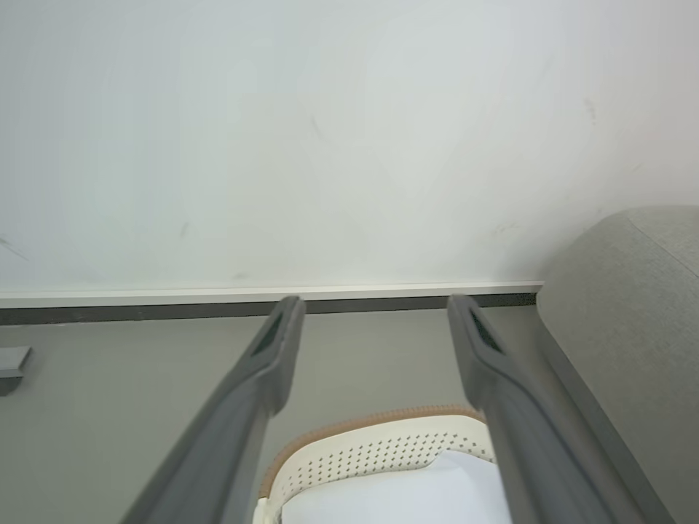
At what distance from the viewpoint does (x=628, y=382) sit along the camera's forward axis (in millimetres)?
452

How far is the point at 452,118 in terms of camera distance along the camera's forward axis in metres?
0.534

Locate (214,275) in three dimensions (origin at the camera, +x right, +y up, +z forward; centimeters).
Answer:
(-24.4, -2.5, 65.5)

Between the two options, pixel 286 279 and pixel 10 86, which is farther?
pixel 286 279

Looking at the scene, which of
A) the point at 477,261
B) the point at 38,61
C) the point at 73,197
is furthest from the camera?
the point at 477,261

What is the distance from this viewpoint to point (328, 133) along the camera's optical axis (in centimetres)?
52.5

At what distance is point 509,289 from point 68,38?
2.723 ft

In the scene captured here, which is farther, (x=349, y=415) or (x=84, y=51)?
(x=349, y=415)

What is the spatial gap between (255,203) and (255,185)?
30 millimetres

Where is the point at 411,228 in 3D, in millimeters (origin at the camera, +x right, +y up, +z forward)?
(113, 62, 648)

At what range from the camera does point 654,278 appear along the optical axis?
442mm

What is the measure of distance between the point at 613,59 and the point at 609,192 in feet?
0.815

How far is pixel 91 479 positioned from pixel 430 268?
2.098ft

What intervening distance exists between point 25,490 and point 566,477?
0.671m

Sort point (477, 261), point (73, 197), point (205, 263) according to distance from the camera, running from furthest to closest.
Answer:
point (477, 261) > point (205, 263) > point (73, 197)

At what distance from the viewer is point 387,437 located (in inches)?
17.03

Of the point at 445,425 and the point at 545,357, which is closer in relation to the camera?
the point at 445,425

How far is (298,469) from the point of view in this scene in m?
0.400

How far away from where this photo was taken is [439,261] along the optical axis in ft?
2.321

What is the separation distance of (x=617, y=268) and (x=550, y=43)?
0.333 m

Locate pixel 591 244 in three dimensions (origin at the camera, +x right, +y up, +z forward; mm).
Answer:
(387, 29, 545)

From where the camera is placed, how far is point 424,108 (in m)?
0.520

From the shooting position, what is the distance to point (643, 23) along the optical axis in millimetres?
477
